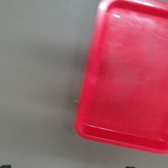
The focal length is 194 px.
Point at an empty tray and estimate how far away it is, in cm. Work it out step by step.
Pixel: (151, 75)
Edge pixels: (137, 149), (167, 3)
Apparent size = √((167 - 137)² + (149 - 3)²) = 149 px
Real size ≈ 33.4 cm
Distance = focal length × real size / apparent size = 194 × 33.4 / 149 = 43.5 cm
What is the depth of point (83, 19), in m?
0.412
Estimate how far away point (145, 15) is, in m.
0.399
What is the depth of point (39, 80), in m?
0.468
